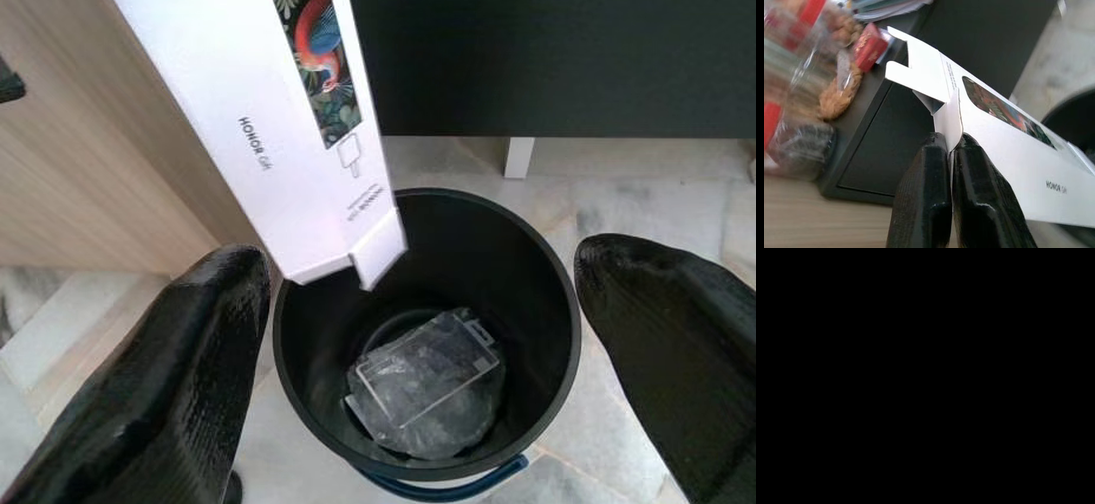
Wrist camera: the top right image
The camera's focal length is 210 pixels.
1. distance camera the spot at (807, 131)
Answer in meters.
Maybe 0.346 meters.
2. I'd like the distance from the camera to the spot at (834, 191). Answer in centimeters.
I'd estimate 34.9 centimeters.
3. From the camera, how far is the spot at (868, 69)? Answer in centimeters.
Estimated at 37.0 centimeters.
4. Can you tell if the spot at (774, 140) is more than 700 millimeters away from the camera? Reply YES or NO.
NO
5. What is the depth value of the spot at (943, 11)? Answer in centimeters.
Approximately 32.9 centimeters.
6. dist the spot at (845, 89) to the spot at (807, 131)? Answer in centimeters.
approx 9.6 centimeters
